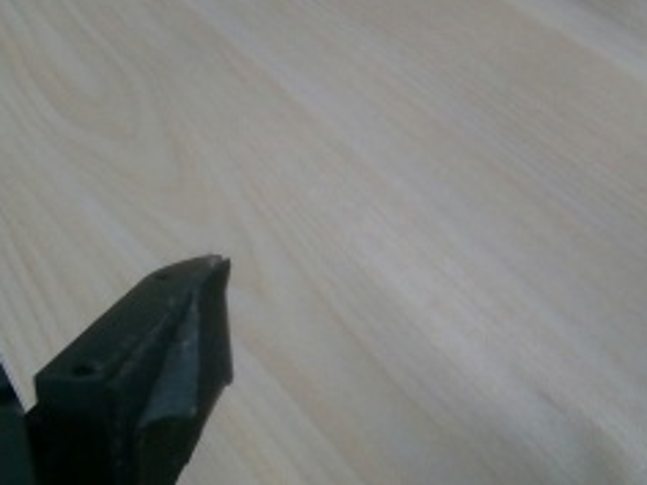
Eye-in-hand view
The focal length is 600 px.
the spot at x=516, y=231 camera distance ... 6 in
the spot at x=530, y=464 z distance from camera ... 5 in
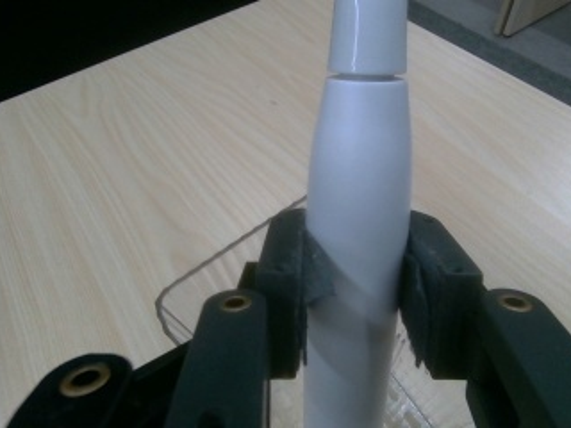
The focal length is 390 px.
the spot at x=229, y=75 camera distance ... 16 in
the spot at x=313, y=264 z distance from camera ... 3 in
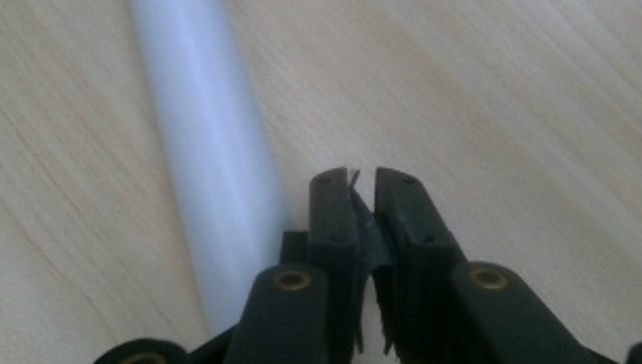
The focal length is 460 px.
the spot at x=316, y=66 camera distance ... 5 in
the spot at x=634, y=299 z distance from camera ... 5 in
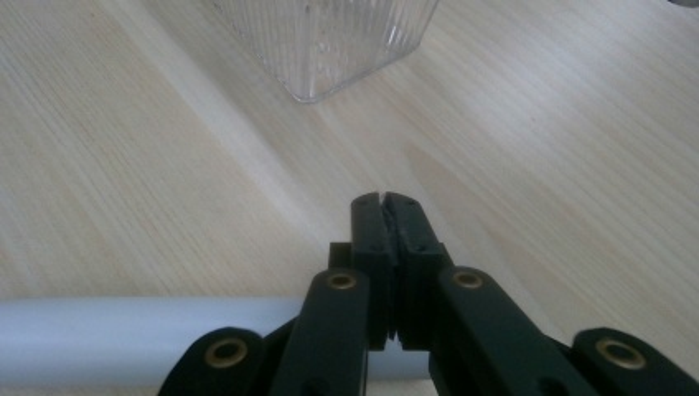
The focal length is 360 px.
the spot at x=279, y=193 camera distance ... 6 in
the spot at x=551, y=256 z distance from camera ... 6 in
